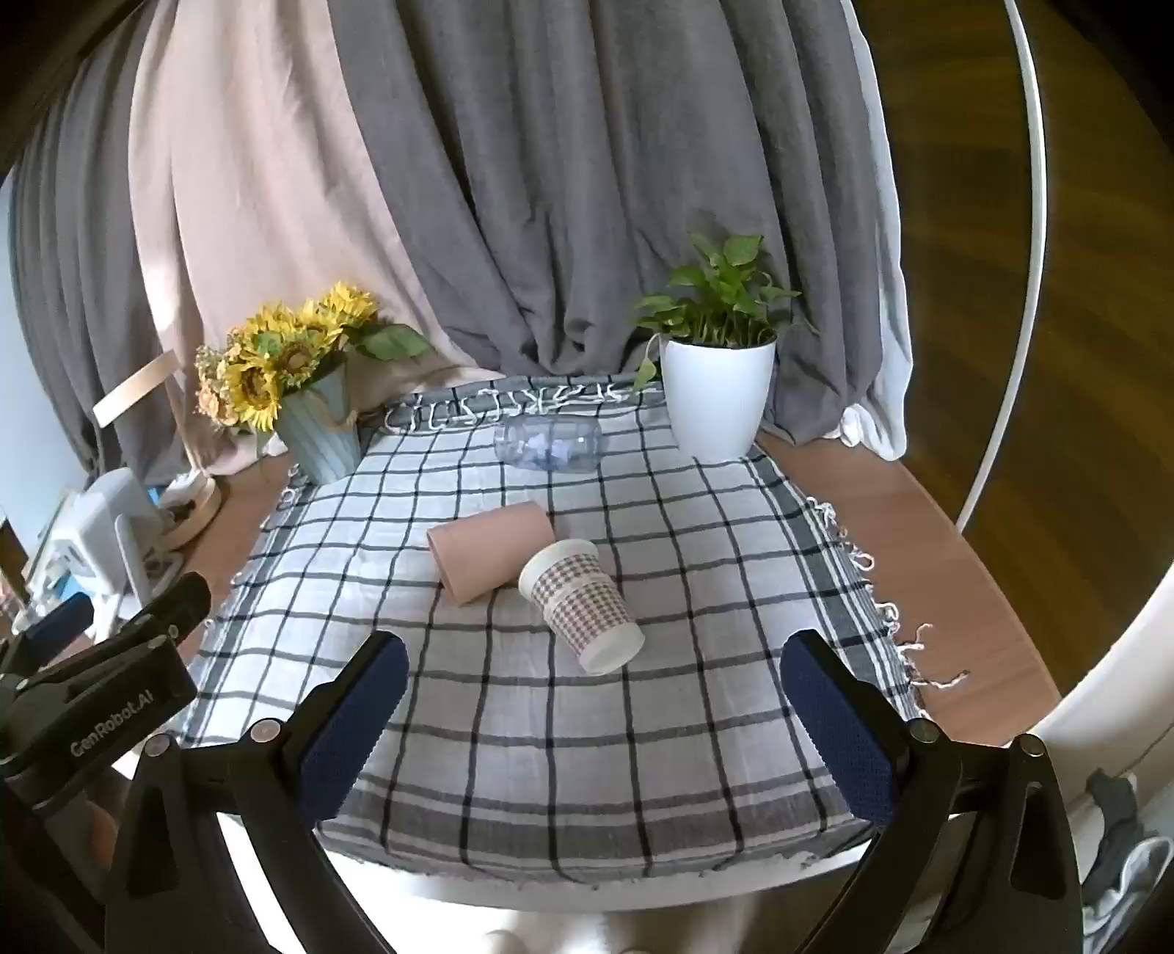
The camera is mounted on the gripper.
(1) Would a 5.2 cm slot accommodate the pink cup located at (494, 549) widthwise? Write 1 for yes and 0 for no.
Solution: 0
(2) The white plant pot located at (720, 401) vs the checked cloth located at (588, 734), which is nearer the lens?
Solution: I'd say the checked cloth.
(3) farther from camera: the sunflower pot located at (323, 434) or the pink cup located at (494, 549)?
Solution: The sunflower pot is more distant.
